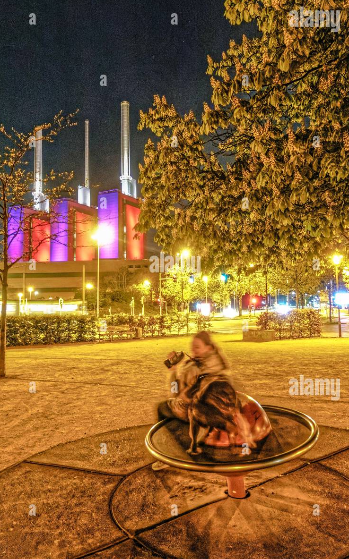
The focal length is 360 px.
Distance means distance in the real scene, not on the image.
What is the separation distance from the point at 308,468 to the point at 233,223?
3446mm

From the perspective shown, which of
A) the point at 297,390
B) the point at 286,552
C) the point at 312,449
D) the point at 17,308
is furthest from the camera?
the point at 17,308

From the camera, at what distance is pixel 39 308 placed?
63.7m

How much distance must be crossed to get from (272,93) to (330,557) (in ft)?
15.0

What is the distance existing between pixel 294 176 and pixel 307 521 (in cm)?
354

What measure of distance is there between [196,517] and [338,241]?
7024 mm

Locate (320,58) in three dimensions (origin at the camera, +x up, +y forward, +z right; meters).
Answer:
(2.80, 4.65, 1.85)

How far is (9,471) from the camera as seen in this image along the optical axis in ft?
13.5

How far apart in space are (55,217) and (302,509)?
9.82 metres

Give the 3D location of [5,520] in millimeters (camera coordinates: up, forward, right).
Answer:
(-2129, 3155, -1490)

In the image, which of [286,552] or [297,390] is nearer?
[286,552]

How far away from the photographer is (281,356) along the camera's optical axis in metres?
14.1

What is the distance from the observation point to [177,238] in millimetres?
5326

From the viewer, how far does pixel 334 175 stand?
161 inches

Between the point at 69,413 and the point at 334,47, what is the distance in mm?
6869

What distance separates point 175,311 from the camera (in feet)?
130

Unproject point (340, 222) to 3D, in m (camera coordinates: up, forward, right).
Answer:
(0.74, 4.71, 2.14)

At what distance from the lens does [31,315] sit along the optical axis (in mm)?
20441

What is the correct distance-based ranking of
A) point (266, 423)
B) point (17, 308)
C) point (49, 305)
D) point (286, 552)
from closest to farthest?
point (286, 552) < point (266, 423) < point (17, 308) < point (49, 305)

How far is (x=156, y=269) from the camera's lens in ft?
97.7

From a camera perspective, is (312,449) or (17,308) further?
(17,308)

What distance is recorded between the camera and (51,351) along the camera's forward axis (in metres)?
16.8

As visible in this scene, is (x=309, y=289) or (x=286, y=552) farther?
(x=309, y=289)
